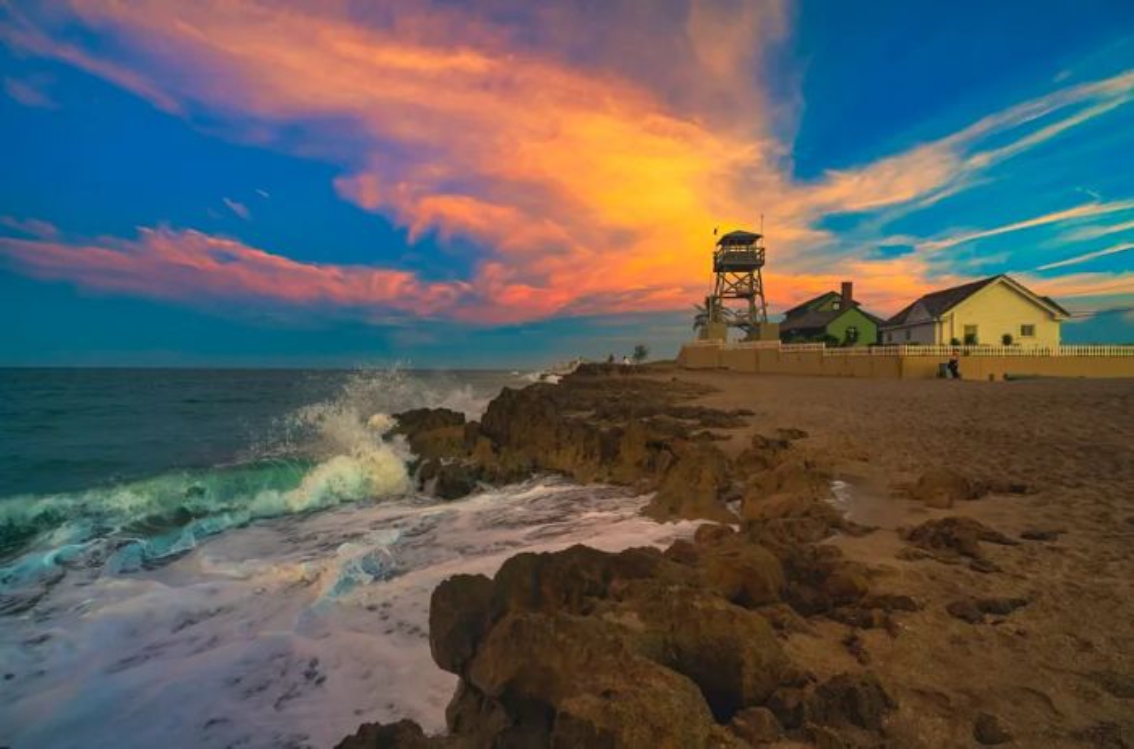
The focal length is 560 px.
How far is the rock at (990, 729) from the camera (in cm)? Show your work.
Endpoints: (973, 735), (1012, 735)
Physical size ≈ 18.4 cm
Size in the image = 1012 - 973 = 39 px
Distance from the camera = focal length × physical size / size in the image = 560 × 18.4 / 39 = 264.2 cm
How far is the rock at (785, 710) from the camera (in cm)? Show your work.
Endpoints: (789, 686), (789, 728)
Physical size ≈ 21.5 cm
Size in the image = 728 - 686 = 42 px
Distance from the camera = focal length × physical size / size in the image = 560 × 21.5 / 42 = 286.7 cm
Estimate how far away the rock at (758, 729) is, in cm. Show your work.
Endpoints: (728, 726), (780, 726)
Physical size ≈ 24.5 cm
Size in the image = 780 - 728 = 52 px
Distance from the camera = focal length × physical size / size in the image = 560 × 24.5 / 52 = 263.8 cm
